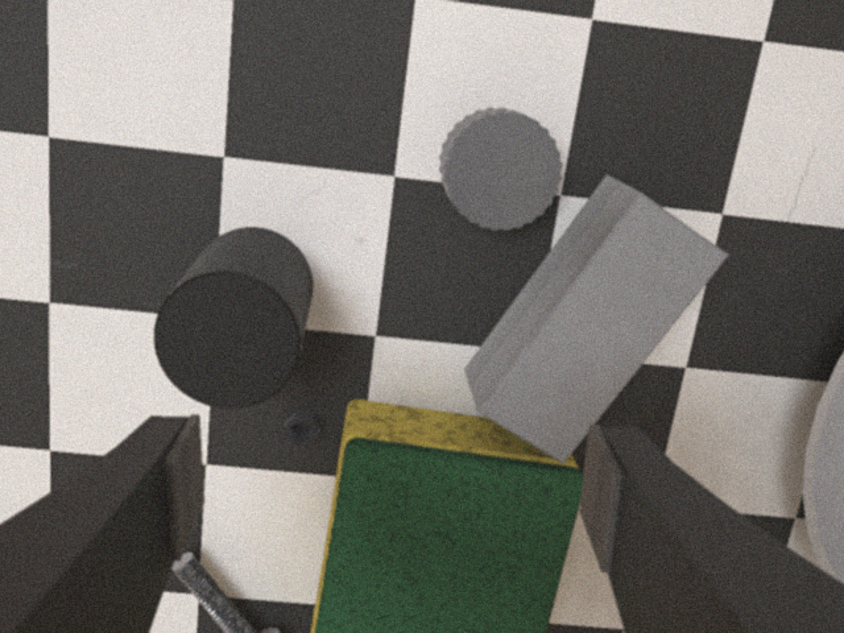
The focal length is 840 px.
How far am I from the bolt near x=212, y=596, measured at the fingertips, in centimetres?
Approximately 15.2 cm.

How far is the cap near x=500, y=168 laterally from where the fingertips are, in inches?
Something like 1.1 in to the right.

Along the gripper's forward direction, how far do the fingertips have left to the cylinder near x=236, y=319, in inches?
Close to 2.3 in.

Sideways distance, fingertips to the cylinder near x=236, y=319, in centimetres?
Probably 3.8 cm to the left.

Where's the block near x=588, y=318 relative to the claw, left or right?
Right, that's it.

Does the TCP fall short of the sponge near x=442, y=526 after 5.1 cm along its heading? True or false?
True.

